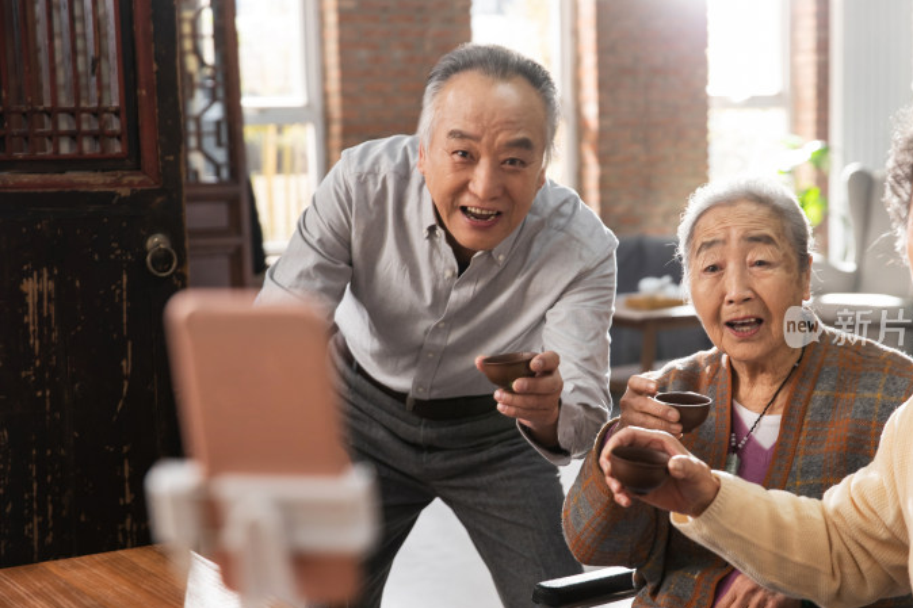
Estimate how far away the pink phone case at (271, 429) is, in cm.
58.7
